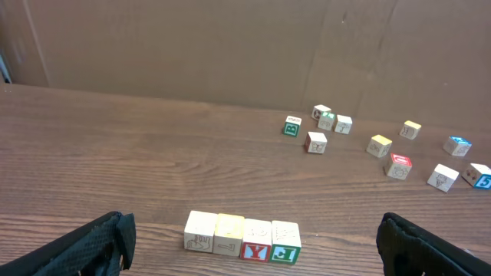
> Determine if the end effector, advanced 400 millimetres along its pointing direction, would still be short of the cream cube located at (443, 175). Answer yes or no.
no
> Looking at the image, how far left or right of the fingertips is the cream cube located at (443, 175)? Report lengths in mm.
323 right
